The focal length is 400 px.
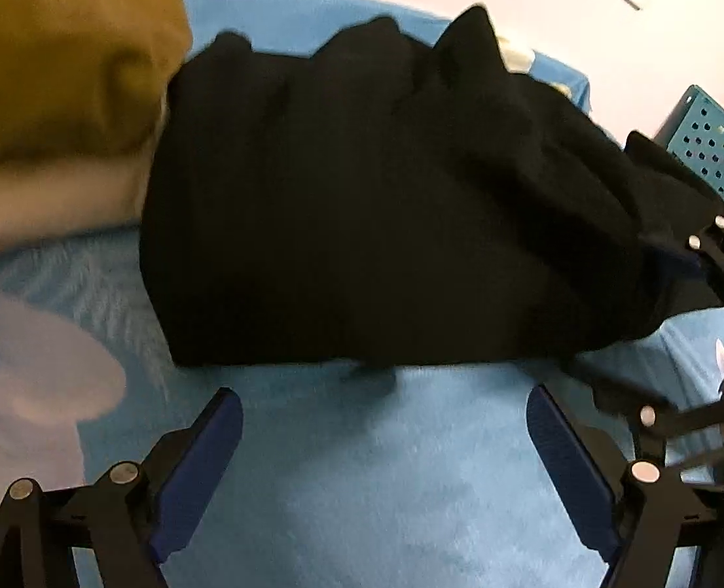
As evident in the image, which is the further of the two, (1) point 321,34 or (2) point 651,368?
(1) point 321,34

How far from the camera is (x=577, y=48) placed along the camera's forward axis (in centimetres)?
43.3

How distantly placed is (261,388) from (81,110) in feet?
0.404

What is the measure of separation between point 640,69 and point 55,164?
779mm

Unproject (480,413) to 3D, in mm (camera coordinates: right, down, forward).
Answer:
(50, 51, 160)

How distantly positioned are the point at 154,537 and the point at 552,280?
170 millimetres

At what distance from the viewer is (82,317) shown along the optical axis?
0.419 feet

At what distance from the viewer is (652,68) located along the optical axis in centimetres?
49.0

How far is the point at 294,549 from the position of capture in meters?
0.111

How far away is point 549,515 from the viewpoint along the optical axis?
5.46 inches

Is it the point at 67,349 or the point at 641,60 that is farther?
the point at 641,60

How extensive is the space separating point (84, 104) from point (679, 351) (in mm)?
370

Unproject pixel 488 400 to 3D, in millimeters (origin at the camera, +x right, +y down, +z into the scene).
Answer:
(55, 47, 165)

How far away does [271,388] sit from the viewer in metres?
0.141

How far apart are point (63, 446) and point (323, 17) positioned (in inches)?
14.92

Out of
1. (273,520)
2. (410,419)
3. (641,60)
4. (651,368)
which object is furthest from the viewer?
(641,60)

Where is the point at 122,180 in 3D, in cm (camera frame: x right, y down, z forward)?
(-9.9, -4.5, 13.9)

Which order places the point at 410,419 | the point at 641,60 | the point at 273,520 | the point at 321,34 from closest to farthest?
the point at 273,520, the point at 410,419, the point at 321,34, the point at 641,60

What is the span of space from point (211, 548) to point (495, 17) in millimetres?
524

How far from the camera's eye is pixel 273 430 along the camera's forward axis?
0.133m

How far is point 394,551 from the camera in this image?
118 mm

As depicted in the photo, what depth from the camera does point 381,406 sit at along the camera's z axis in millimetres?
150

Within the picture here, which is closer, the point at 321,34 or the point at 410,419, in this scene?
the point at 410,419
